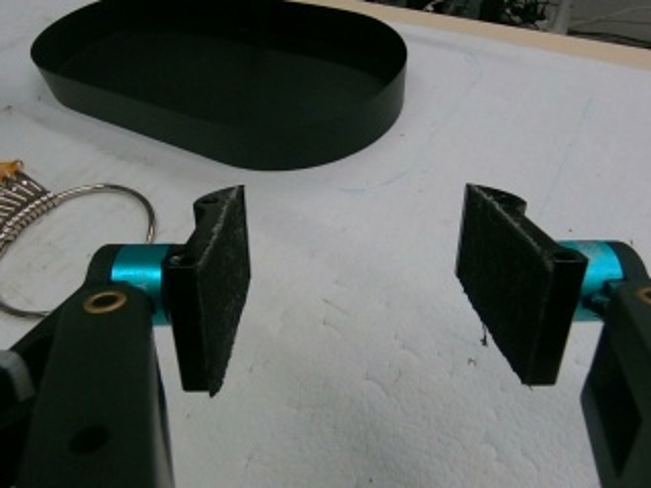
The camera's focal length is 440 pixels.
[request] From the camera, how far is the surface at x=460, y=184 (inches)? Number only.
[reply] 9.4
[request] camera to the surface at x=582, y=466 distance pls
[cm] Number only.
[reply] 14.5
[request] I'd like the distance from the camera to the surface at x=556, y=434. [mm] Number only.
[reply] 152
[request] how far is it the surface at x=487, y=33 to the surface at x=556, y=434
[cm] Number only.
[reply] 31.6
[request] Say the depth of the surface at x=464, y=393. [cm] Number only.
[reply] 16.4
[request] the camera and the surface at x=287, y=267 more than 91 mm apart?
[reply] Yep.
